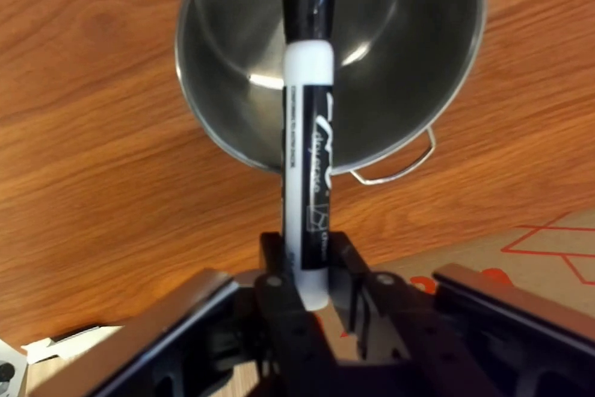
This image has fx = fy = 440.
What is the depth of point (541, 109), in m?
0.228
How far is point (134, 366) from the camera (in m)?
0.093
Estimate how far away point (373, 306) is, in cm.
12.0
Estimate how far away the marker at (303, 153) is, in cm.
14.7
